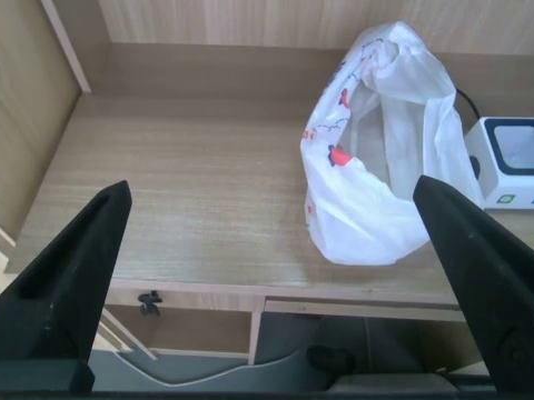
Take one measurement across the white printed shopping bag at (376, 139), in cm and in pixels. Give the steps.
True size ~ 28.1 cm
Endpoints: (352, 46), (407, 255)
Apparent size = sqrt((407 - 352)**2 + (255 - 46)**2) = 216 px
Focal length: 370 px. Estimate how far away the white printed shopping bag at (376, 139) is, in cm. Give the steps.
Distance = focal length * true size / apparent size = 370 * 28.1 / 216 = 48.1 cm
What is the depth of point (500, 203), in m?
0.49
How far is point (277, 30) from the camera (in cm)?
66.3
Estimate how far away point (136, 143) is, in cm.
55.6
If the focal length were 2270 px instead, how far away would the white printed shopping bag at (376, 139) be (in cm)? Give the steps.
Distance = focal length * true size / apparent size = 2270 * 28.1 / 216 = 295.3 cm
